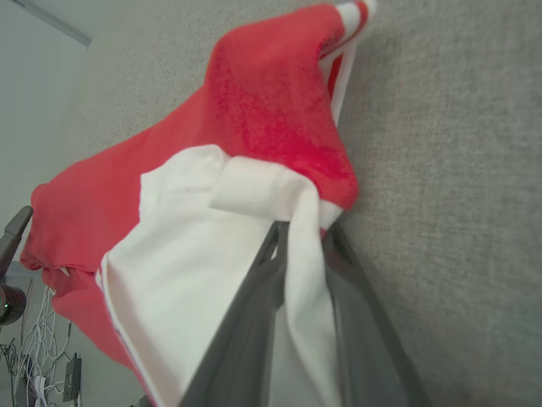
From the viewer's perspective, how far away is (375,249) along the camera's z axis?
8.2 centimetres

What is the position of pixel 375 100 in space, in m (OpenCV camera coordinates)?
(0.033, -0.033, 0.087)

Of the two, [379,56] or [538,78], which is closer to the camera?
[538,78]

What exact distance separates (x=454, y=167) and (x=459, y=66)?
28 mm

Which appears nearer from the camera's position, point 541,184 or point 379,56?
point 541,184

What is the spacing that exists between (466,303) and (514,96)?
0.05 meters

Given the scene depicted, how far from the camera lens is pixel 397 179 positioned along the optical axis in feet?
0.26

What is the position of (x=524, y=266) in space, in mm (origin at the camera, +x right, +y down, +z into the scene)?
(59, 15, 59)

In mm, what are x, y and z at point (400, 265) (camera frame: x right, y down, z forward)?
(37, 18, 78)

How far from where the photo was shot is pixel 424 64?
7.8cm

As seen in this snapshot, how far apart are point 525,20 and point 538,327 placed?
0.248 ft

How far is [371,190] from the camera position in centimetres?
8.5

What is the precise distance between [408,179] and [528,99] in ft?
0.11

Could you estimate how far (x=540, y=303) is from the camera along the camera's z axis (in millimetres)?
57

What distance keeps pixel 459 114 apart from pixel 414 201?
0.03 metres

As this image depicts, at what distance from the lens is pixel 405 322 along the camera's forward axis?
76 millimetres

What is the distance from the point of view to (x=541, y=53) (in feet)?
0.20

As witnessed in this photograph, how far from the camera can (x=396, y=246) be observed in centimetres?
7.9

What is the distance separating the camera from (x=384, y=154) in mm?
83
